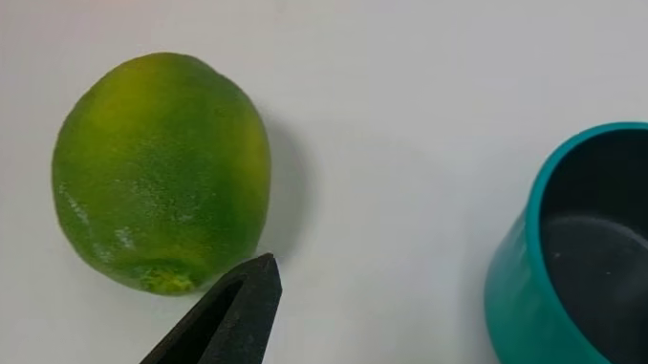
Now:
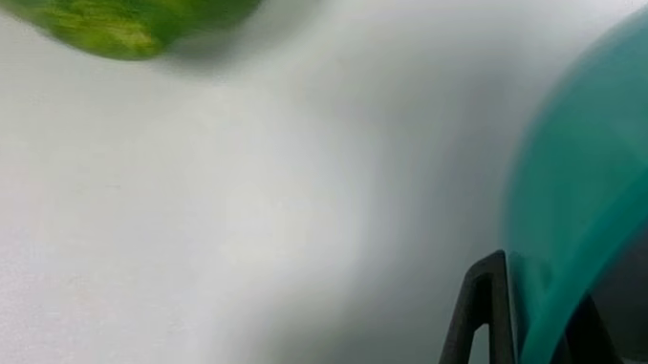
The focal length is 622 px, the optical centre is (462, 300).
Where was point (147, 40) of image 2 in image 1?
[189, 283]
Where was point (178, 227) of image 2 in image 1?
out of view
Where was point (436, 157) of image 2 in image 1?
[374, 323]
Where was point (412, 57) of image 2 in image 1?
[352, 269]
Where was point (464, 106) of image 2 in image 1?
[389, 290]
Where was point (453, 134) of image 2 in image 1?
[384, 308]
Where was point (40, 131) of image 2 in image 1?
[141, 346]
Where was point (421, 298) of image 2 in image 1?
out of view
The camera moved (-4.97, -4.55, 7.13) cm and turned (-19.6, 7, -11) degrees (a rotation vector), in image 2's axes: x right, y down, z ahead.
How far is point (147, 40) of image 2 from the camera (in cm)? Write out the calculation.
Match in image 1: (189, 283)
Lens distortion: small
Without the rotation = (189, 283) rotated by (19.6, -7, 11) degrees = (94, -20)
Disparity in y = -20 - 40 = -60 px
Pixels from centre = -20 - 300 = -320 px
Depth = (focal length * move down - pixels from centre * move ahead) / disparity = (622 * (-4.55) - (-320) * 7.13) / (-60) = (-2830.1 - (-2281.6)) / (-60) = -548.5 / (-60) = 9.1 cm
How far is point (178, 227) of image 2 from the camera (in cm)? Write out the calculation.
Match in image 1: out of view, so can't triangulate
Depth by eye ~ 12.9 cm
